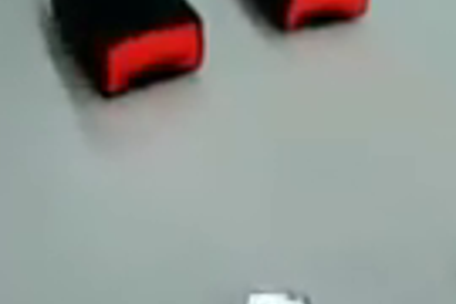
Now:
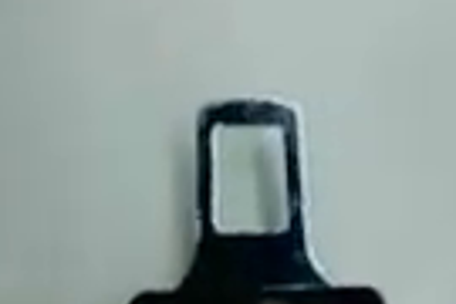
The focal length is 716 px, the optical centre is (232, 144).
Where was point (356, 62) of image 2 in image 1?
[321, 256]
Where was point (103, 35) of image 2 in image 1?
[151, 260]
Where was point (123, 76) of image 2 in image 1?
[175, 287]
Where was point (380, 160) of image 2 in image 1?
out of view
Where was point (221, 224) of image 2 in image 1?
out of view
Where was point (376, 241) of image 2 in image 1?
out of view
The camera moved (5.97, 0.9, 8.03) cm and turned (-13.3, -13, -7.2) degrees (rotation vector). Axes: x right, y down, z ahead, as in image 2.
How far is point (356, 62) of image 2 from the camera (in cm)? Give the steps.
Same point in image 1: (321, 256)
Lens distortion: small
Corrected for the turn = (321, 256) rotated by (13.3, 13, 7.2) degrees = (487, 111)
Shift in x = 487 - 356 = 131 px
Pixels from centre = 487 - 232 = 255 px
Depth = (focal length * move right - pixels from centre * move ahead) / shift = (716 * 5.97 - 255 * 8.03) / 131 = (4274.52 - 2047.65) / 131 = 2226.87 / 131 = 17.0 cm
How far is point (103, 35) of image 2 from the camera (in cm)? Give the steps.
Same point in image 1: (151, 260)
Lens distortion: small
Corrected for the turn = (151, 260) rotated by (13.3, 13, 7.2) degrees = (311, 92)
Shift in x = 311 - 103 = 208 px
Pixels from centre = 311 - 232 = 79 px
Depth = (focal length * move right - pixels from centre * move ahead) / shift = (716 * 5.97 - 79 * 8.03) / 208 = (4274.52 - 634.37) / 208 = 3640.15 / 208 = 17.5 cm
